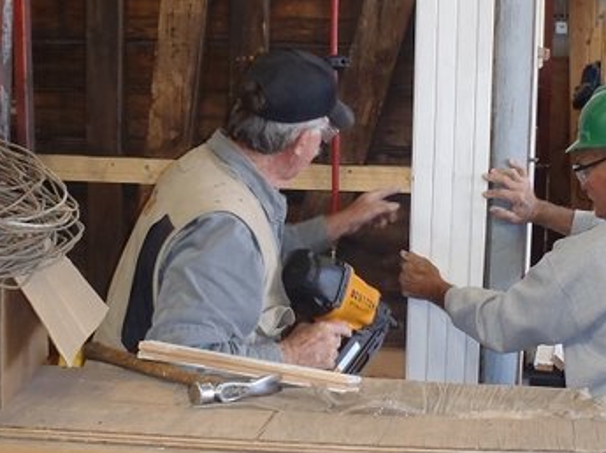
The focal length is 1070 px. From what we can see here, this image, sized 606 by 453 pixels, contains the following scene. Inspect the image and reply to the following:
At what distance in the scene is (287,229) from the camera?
2.93m

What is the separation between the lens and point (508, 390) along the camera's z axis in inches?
75.6

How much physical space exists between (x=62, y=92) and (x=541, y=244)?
587 centimetres

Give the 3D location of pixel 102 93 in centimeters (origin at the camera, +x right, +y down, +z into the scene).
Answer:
(-60, -41, 334)

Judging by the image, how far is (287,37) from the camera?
3.25 meters

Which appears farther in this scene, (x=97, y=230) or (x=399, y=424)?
(x=97, y=230)

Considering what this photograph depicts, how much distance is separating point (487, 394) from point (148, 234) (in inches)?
33.2

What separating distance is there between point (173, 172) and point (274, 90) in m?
0.30

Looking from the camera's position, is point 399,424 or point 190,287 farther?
point 190,287

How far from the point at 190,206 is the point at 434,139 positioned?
941mm

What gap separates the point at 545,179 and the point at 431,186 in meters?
6.59

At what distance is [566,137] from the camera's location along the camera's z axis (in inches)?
355

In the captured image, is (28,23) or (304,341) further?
(28,23)

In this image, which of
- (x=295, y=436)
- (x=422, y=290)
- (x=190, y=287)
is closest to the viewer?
(x=295, y=436)

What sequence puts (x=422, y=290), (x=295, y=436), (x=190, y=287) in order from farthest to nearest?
(x=422, y=290), (x=190, y=287), (x=295, y=436)

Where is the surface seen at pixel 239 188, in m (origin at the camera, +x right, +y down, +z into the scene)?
(-0.13, -0.08, 2.32)

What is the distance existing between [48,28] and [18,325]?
1735 mm

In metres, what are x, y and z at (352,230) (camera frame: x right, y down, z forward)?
(0.14, 0.01, 2.96)

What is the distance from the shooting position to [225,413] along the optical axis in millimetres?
1813

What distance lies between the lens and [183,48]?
3255 mm

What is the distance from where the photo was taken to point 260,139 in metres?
2.44

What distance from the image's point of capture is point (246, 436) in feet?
5.53

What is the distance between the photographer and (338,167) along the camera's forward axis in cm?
306
